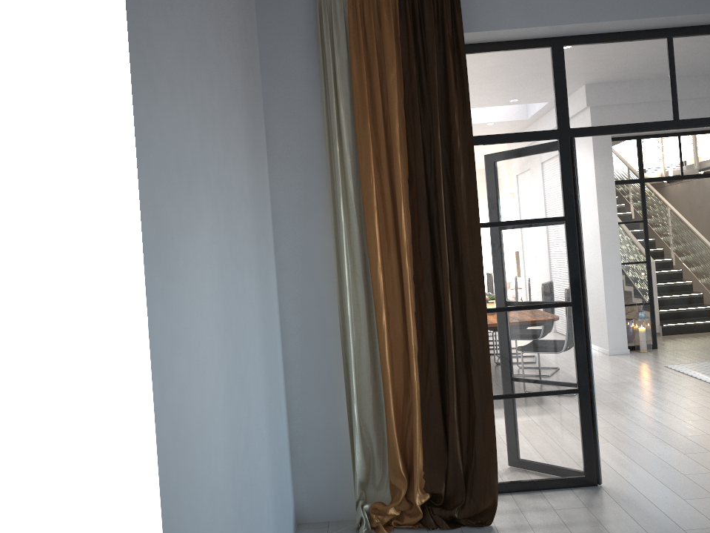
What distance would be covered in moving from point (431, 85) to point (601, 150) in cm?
521

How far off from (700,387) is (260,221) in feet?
16.0

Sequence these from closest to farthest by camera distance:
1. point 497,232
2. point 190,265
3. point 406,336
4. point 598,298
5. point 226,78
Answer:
point 190,265 < point 226,78 < point 406,336 < point 497,232 < point 598,298

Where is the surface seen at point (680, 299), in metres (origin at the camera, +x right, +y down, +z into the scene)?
(4.89, 0.50, 9.82)

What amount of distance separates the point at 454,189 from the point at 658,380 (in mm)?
4169

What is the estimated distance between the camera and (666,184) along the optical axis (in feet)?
44.8

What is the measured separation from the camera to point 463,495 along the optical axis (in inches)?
140

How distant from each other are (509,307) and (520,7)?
1.73 meters

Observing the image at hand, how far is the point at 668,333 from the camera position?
9.24 meters

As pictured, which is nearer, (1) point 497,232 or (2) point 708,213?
(1) point 497,232

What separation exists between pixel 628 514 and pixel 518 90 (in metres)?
2.46

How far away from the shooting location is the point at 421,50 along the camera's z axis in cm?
362

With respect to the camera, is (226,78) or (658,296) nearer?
(226,78)

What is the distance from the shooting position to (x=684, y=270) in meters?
13.2

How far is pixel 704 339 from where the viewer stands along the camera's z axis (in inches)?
341

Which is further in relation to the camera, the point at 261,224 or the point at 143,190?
the point at 261,224

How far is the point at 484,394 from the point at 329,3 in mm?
2330

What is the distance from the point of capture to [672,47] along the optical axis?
153 inches

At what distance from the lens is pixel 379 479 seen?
12.1ft

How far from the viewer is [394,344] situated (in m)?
3.65

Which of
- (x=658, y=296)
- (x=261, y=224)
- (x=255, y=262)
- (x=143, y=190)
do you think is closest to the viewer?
(x=143, y=190)

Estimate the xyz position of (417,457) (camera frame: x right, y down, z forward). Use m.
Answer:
(0.34, 1.03, 3.56)

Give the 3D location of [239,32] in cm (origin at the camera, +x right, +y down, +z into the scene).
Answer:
(-55, -111, 309)
